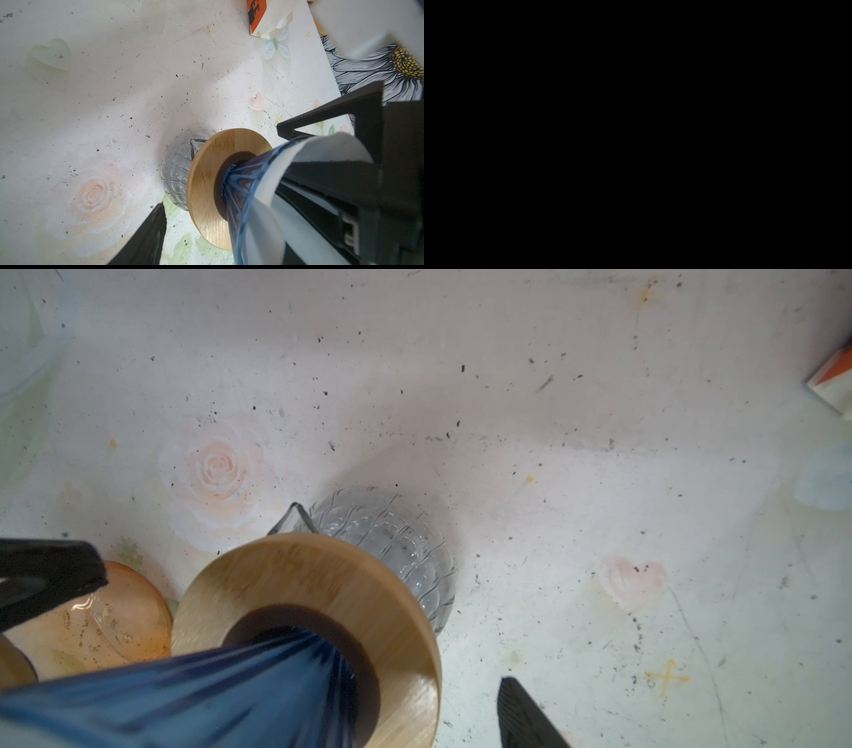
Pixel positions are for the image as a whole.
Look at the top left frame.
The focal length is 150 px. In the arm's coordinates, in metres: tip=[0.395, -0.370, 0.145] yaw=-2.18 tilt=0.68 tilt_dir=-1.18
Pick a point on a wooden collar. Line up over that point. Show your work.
Wooden collar: pixel (207, 183)
Where the gripper would land: (193, 200)
Offset right in the picture ≈ 0.011 m
Offset up in the picture ≈ 0.011 m
Picture right, in the arm's axes = (cos(yaw), sin(yaw)) = (cos(-2.18), sin(-2.18)) = (-0.572, -0.820)
Picture up, in the arm's axes = (-sin(yaw), cos(yaw)) = (0.820, -0.572)
Move = offset right × picture right + offset up × picture up = 0.011 × (-0.572, -0.820) + 0.011 × (0.820, -0.572) = (0.003, -0.015) m
New position = tip + move = (0.395, -0.370) + (0.003, -0.015) = (0.398, -0.385) m
Distance to move = √(0.003² + (-0.015)²) = 0.015 m
Lined up before the move (within 0.02 m)? 0.015 < 0.02, so yes
